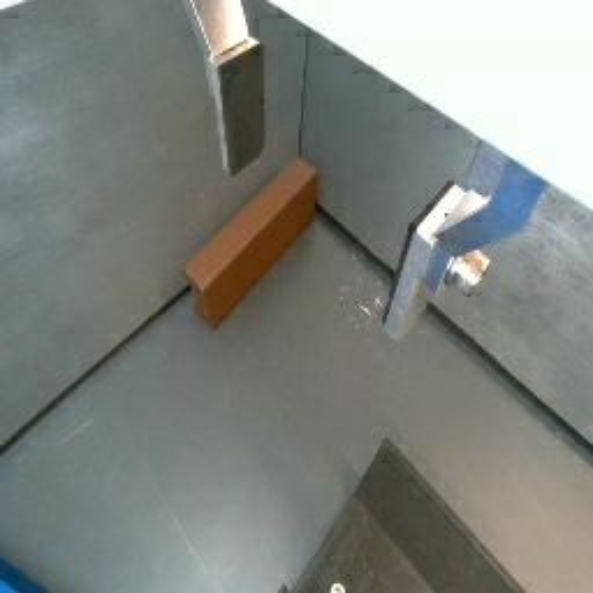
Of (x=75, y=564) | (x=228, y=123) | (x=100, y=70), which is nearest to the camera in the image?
(x=228, y=123)

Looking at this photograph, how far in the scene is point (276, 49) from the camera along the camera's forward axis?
1.269ft

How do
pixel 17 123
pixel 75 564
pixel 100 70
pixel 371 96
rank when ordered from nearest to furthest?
1. pixel 75 564
2. pixel 17 123
3. pixel 100 70
4. pixel 371 96

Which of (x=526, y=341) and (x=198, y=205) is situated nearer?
(x=526, y=341)

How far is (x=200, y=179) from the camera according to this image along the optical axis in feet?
1.148

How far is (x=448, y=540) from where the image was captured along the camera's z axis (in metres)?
0.228

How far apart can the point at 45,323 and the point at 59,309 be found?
0.042 feet

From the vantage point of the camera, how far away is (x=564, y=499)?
266 millimetres

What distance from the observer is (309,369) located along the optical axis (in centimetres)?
31.5

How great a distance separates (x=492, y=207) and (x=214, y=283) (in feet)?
0.795

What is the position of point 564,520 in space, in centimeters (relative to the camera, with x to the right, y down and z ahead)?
(19.8, 12.0, 25.9)

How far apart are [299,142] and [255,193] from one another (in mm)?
74

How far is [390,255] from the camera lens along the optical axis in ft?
1.155

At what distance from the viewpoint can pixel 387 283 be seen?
0.357 meters

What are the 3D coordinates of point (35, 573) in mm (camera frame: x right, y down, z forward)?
(-173, 141, 246)

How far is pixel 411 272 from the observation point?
11.5 centimetres

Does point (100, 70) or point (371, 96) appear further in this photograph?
point (371, 96)

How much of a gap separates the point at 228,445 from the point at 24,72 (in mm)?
268

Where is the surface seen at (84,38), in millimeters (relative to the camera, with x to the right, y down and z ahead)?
(-169, -161, 296)

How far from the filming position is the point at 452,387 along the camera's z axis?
0.307 meters

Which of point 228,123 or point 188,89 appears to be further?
point 188,89

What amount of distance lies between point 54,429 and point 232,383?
14.6 cm

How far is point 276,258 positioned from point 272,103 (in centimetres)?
12.8
